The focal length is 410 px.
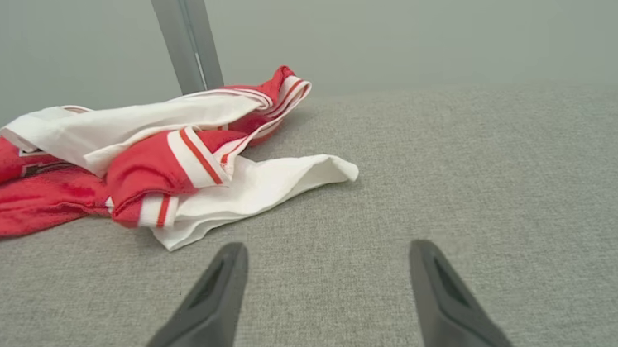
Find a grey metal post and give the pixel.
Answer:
(181, 7)

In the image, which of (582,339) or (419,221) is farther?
(419,221)

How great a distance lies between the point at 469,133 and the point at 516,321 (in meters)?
0.16

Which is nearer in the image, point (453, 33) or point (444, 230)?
point (444, 230)

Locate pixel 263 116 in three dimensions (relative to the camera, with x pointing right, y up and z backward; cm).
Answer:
(-3.2, 3.9, -29.3)

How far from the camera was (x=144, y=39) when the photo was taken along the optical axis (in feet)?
1.87

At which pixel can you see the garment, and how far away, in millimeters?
(156, 148), 223 millimeters

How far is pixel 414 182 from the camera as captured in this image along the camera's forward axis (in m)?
0.25

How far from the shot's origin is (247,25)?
576 millimetres

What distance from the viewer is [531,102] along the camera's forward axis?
330 mm

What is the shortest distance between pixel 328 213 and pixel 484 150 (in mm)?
121

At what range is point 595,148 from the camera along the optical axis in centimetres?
27.1

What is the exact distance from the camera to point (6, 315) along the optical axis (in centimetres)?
18.7

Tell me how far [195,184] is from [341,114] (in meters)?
0.15

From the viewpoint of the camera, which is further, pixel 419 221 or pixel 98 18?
pixel 98 18

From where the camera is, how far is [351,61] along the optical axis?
1.988 ft

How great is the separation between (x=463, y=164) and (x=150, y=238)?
19.7cm

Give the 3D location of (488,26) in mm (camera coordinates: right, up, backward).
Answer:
(246, 202, -576)

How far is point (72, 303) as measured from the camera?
0.19 metres
